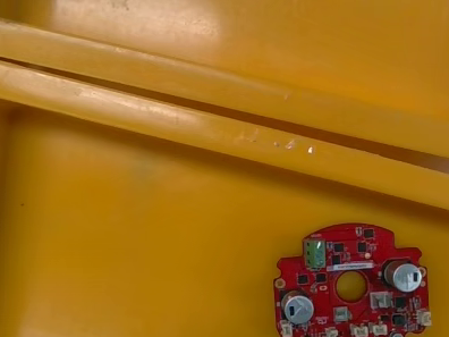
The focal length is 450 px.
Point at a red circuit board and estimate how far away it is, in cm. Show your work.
Location: (377, 330)
Edge pixels: (276, 305), (427, 293)
Size in the image = √((427 - 276)² + (305 - 293)²) = 151 px
Physical size ≈ 9.0 cm
Depth = focal length · physical size / size in the image = 450 · 9.0 / 151 = 26.8 cm
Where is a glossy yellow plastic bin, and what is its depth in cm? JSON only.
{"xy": [141, 116], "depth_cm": 18.8}
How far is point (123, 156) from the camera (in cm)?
25.4
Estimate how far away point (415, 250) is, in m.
0.261
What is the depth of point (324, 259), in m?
0.251
